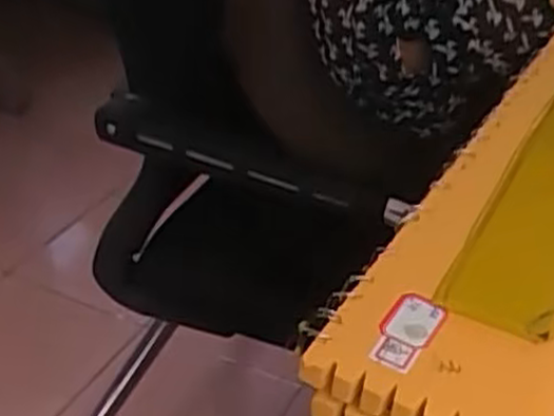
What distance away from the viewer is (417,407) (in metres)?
0.275

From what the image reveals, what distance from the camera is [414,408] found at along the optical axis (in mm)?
275

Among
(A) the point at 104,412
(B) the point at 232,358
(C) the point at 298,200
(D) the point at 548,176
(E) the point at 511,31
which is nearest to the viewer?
(D) the point at 548,176

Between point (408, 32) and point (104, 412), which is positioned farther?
point (104, 412)

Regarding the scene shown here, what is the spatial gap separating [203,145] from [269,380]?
28.12 inches

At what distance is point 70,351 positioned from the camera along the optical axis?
1.436 metres

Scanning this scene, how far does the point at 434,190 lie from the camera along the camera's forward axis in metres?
0.377

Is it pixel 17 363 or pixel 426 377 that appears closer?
pixel 426 377

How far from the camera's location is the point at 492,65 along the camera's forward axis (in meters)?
0.567

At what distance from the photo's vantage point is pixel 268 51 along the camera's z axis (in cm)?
92.4

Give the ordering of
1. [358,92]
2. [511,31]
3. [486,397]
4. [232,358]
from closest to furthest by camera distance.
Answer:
[486,397], [511,31], [358,92], [232,358]

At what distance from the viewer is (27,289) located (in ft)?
5.253

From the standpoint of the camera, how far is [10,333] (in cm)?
151.9

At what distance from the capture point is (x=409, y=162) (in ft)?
2.104

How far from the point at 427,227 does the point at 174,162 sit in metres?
0.421

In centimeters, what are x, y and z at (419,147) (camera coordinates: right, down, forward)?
(11.0, -4.7, 62.9)

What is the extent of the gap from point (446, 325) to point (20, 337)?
1327mm

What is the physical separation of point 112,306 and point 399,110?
3.266 ft

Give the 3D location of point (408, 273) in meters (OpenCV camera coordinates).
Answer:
(0.054, 0.027, 0.332)

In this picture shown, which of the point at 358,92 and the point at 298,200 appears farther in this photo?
the point at 298,200

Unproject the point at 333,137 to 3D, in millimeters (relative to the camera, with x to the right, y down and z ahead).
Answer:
(49, -61, 709)

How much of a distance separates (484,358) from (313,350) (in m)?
0.062

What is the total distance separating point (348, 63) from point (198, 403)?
0.888 meters
